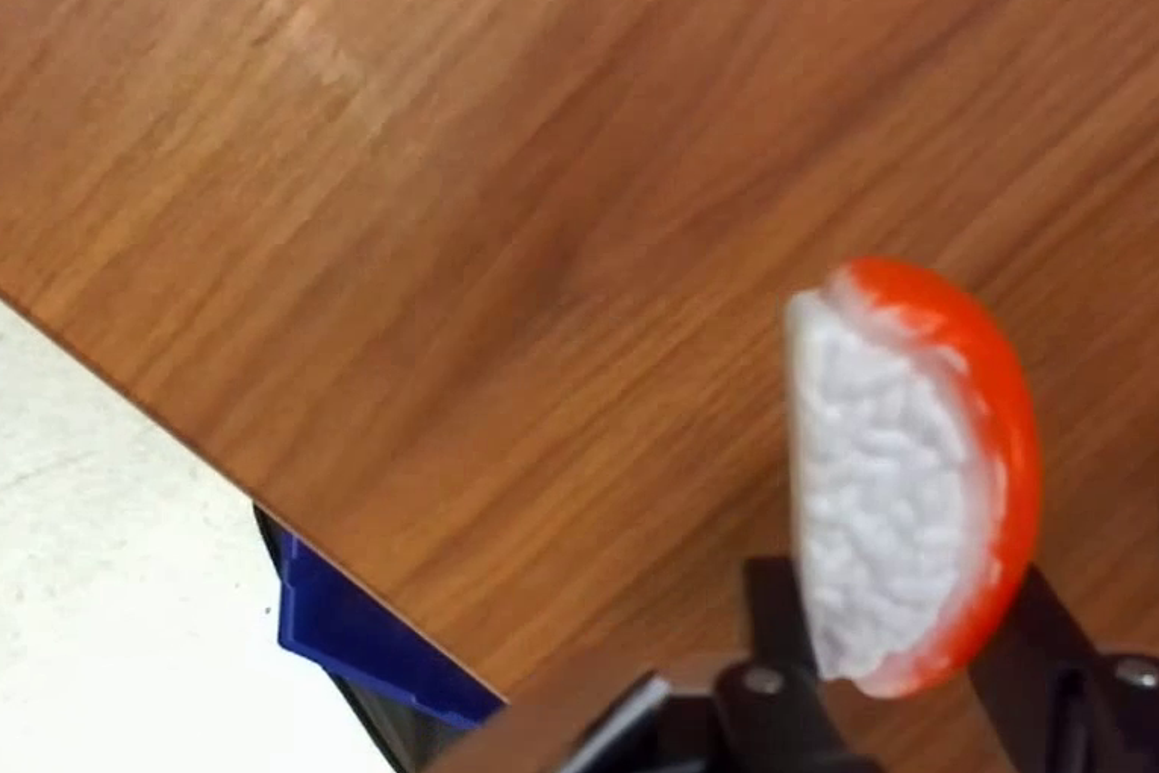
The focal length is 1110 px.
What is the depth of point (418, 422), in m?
0.226
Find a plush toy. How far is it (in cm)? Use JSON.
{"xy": [880, 485], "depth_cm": 14.1}
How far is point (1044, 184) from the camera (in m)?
0.215
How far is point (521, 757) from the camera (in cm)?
11.0
